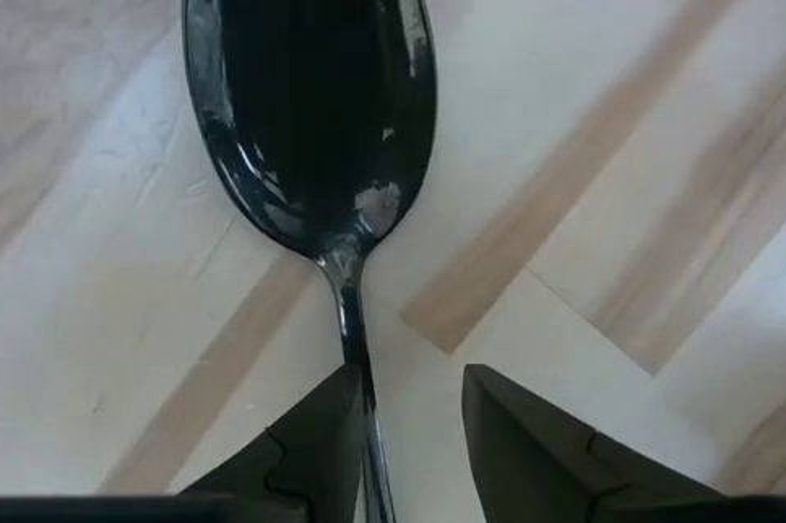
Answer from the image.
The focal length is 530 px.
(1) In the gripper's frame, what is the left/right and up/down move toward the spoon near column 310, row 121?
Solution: left: 21 mm and up: 53 mm
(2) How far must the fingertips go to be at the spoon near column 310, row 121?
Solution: approximately 58 mm
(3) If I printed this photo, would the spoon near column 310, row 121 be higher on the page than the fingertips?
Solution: yes
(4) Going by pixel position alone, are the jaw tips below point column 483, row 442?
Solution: no
